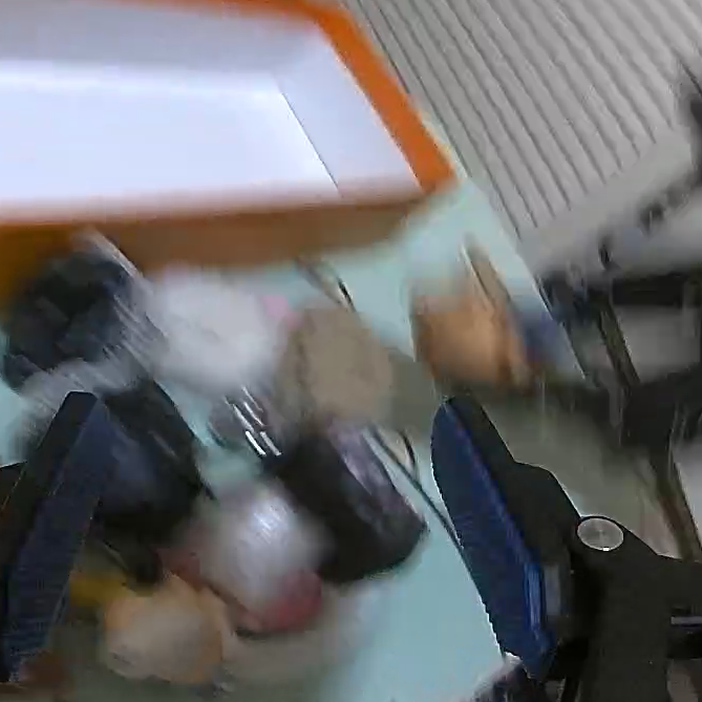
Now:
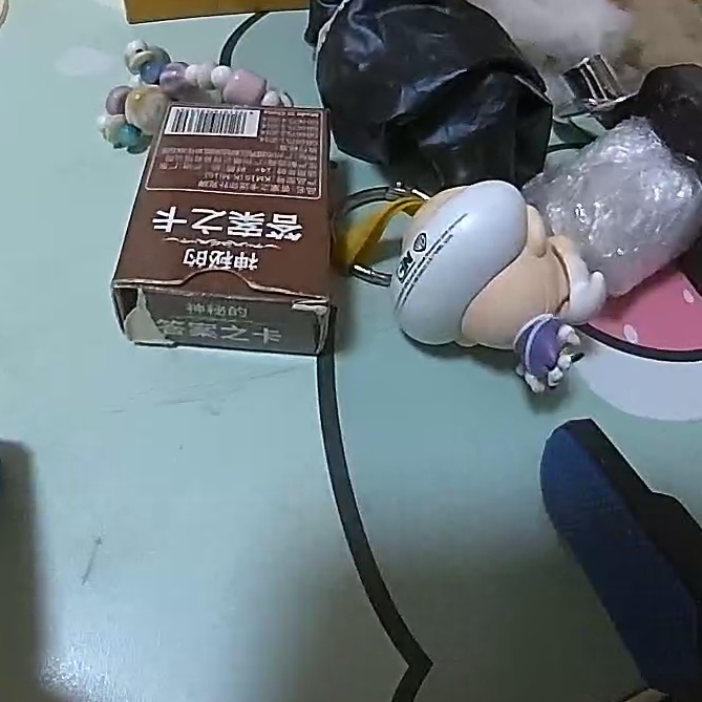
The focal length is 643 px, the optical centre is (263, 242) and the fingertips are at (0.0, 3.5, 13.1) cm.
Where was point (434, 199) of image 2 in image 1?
[130, 600]
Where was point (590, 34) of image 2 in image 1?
[255, 375]
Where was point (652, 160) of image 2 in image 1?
[288, 531]
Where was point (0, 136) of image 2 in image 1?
out of view
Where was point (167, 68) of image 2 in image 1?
out of view
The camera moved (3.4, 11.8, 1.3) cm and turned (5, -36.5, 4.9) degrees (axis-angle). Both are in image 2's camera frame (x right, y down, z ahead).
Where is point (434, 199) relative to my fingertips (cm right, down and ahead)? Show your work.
In image 1: (130, 600)
Lens distortion: too large to triangulate
Estimated depth ≈ 11.3 cm
Right of the camera = (x - centre x) · depth / focal length = (434 - 263) · 11.3 / 643 = 3.0 cm
Down from the camera = (y - centre y) · depth / focal length = (199 - 242) · 11.3 / 643 = -0.8 cm
From the fingertips = (right, down, depth) - fingertips = (3.0, -0.8, 11.3) - (0.0, 3.5, 13.1) = (3.0, -4.3, -1.8) cm
Between the fingers? no
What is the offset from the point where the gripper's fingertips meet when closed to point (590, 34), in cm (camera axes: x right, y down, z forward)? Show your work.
In image 1: (255, 375)
Lens distortion: too large to triangulate
Estimated depth ≈ 16.4 cm
Right of the camera ≈ 9.6 cm
Down from the camera ≈ -6.1 cm
From the fingertips = (right, down, depth) - fingertips = (9.6, -6.1, 16.4) - (0.0, 3.5, 13.1) = (9.6, -9.6, 3.3) cm
Between the fingers? no
